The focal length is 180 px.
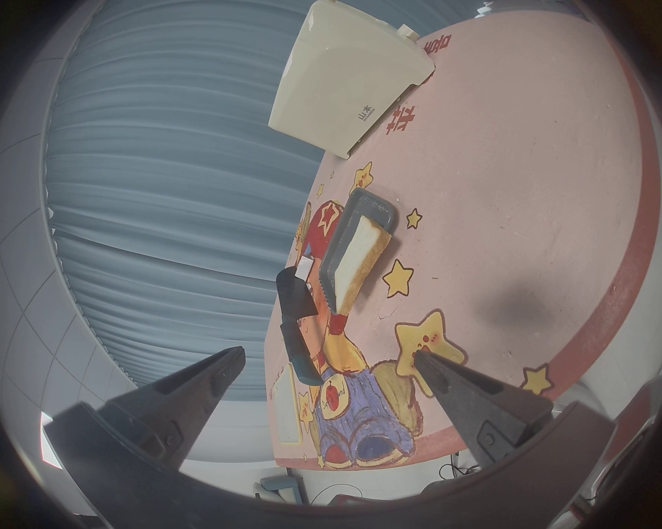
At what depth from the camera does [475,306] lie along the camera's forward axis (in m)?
0.093

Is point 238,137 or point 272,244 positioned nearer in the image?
point 238,137

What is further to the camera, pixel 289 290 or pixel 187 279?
pixel 187 279

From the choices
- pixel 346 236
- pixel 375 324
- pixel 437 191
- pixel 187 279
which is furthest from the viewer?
pixel 187 279

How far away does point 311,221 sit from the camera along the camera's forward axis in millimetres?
446

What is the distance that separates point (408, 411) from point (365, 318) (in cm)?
10.3

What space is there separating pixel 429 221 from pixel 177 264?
1374 mm

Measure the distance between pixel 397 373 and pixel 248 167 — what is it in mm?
1022

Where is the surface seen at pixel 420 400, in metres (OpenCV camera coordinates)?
(0.070, 0.106, 0.109)

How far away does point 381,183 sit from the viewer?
206mm

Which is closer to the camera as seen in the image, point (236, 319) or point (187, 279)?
point (187, 279)

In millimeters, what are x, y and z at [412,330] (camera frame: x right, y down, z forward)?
(67, 55, 135)

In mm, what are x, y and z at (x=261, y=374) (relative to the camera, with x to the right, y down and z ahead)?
(-952, 1526, 2130)

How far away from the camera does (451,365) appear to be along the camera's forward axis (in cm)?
6.7

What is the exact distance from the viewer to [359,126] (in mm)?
231

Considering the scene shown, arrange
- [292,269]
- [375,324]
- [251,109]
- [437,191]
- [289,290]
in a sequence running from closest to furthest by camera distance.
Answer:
[437,191] → [375,324] → [289,290] → [292,269] → [251,109]

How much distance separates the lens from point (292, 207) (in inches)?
39.63

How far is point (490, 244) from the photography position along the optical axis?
0.295 feet

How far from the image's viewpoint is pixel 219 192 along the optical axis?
32.93 inches

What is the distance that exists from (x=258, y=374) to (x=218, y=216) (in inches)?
86.00

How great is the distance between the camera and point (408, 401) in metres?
0.118

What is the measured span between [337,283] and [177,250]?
4.071 feet

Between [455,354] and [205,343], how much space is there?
208.9 centimetres
